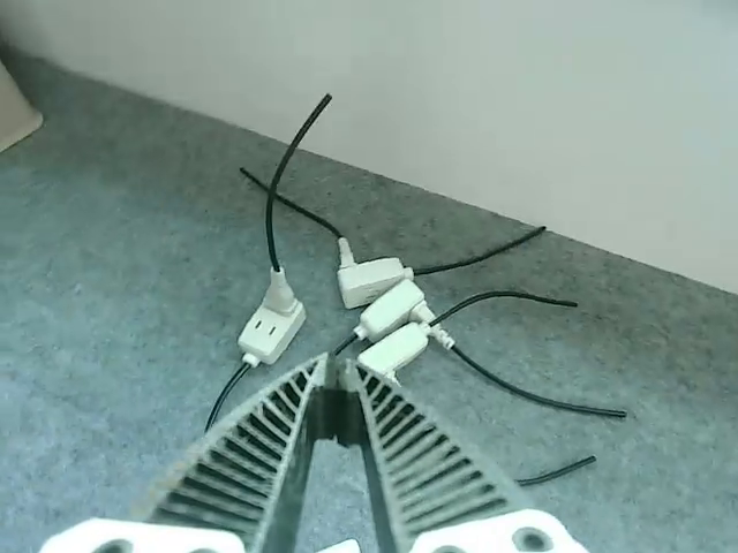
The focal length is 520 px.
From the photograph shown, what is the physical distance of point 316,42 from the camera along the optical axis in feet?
1.307

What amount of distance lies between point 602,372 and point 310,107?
320 mm

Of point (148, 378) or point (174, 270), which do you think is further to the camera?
point (174, 270)

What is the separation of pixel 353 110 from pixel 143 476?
314 mm

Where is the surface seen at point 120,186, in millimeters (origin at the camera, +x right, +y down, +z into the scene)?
(-236, -82, 472)

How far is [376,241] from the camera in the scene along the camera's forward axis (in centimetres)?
43.8

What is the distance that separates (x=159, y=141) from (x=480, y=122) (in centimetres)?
31.0

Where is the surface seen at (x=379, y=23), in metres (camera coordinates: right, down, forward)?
(-0.001, -0.177, 0.363)

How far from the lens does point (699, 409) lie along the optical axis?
1.175ft

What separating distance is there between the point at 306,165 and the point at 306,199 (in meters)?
0.043

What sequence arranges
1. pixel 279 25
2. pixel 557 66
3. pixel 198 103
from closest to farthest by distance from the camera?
pixel 557 66 → pixel 279 25 → pixel 198 103

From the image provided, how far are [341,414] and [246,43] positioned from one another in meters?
0.398

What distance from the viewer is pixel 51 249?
433 millimetres

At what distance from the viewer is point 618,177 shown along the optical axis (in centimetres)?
37.6

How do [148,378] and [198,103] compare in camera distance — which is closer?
[148,378]

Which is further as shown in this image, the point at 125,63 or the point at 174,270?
the point at 125,63

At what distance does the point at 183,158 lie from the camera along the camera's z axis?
19.37 inches

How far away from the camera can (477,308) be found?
0.402 meters

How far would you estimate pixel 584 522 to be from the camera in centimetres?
32.1

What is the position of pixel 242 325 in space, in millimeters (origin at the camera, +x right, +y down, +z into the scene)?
(-106, 37, 395)

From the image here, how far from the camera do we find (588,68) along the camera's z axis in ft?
1.067

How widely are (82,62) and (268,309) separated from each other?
38.2 centimetres

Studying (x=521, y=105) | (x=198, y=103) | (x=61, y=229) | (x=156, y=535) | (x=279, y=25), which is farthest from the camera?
(x=198, y=103)
